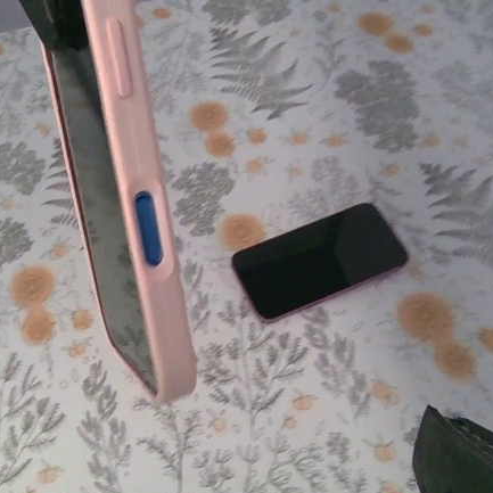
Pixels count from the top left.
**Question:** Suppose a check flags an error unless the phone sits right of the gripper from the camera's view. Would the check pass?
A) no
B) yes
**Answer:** B

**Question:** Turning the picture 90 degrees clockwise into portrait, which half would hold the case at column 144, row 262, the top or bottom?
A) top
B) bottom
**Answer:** A

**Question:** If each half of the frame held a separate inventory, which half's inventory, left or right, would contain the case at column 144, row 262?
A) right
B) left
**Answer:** B

